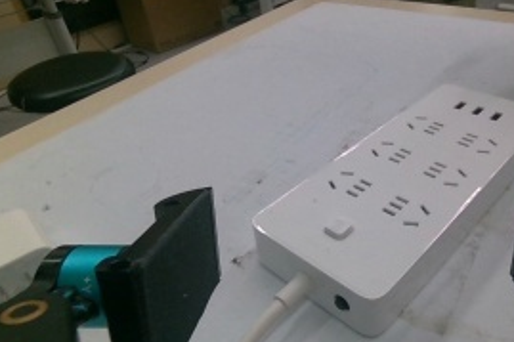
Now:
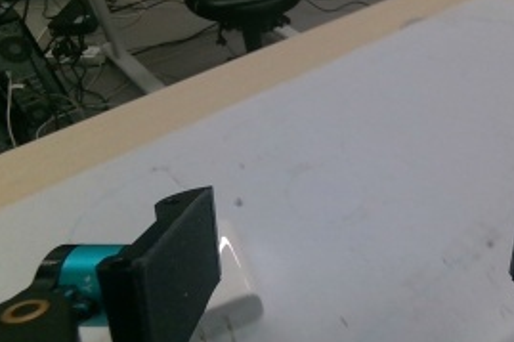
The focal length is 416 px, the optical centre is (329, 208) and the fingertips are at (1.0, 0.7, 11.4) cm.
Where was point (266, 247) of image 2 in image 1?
[70, 230]
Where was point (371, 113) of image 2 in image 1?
[166, 123]
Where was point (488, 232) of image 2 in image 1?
[258, 175]
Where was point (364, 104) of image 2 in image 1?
[159, 118]
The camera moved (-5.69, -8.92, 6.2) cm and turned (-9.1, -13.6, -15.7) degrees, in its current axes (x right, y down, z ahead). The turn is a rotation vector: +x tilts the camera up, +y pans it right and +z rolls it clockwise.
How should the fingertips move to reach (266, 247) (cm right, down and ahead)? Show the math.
Same point in image 1: (70, 230)
Lens distortion: small
With the camera's turn undone = (70, 230) rotated by (9.1, 13.6, 15.7) degrees = (199, 113)
Shift in y = 113 − 247 = -134 px
Pixels from centre = 113 − 208 = -95 px
Depth = (focal length × move down − pixels from centre × move ahead) ÷ shift = (416 × (-8.92) − (-95) × 6.2) ÷ (-134) = (-3710.72 − (-589)) ÷ (-134) = -3121.72 ÷ (-134) = 23.3 cm
Right of the camera = (x − centre x) × depth ÷ focal length = (266 − 329) × 23.3 ÷ 416 = -3.5 cm
Down from the camera = (y − centre y) × depth ÷ focal length = (247 − 208) × 23.3 ÷ 416 = 2.2 cm
From the fingertips = (right, down, depth) − fingertips = (-3.5, 2.2, 23.3) − (1.0, 0.7, 11.4) = (-4.5, 1.5, 11.9) cm
Between the fingers? no
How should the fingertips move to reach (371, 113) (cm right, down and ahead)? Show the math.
Same point in image 1: (166, 123)
Lens distortion: small
With the camera's turn undone = (166, 123) rotated by (9.1, 13.6, 15.7) degrees = (303, 30)
Shift in y = 30 − 113 = -83 px
Pixels from centre = 30 − 208 = -178 px
Depth = (focal length × move down − pixels from centre × move ahead) ÷ shift = (416 × (-8.92) − (-178) × 6.2) ÷ (-83) = (-3710.72 − (-1103.6)) ÷ (-83) = -2607.12 ÷ (-83) = 31.4 cm
Right of the camera = (x − centre x) × depth ÷ focal length = (371 − 329) × 31.4 ÷ 416 = 3.2 cm
Down from the camera = (y − centre y) × depth ÷ focal length = (113 − 208) × 31.4 ÷ 416 = -7.2 cm
From the fingertips = (right, down, depth) − fingertips = (3.2, -7.2, 31.4) − (1.0, 0.7, 11.4) = (2.2, -7.9, 20.0) cm
Between the fingers? no
